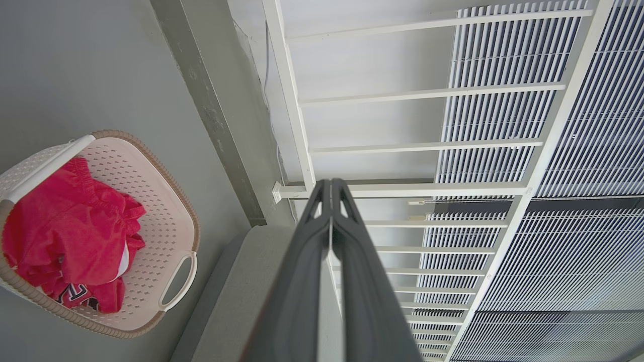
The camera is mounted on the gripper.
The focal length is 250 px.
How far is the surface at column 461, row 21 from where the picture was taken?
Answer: ~0.623 meters.
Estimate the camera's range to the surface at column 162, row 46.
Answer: ~0.576 meters.
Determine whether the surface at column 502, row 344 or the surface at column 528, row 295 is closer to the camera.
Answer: The surface at column 528, row 295.
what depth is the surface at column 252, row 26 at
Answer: ~0.857 meters.
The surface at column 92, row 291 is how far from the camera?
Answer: ~0.361 meters.
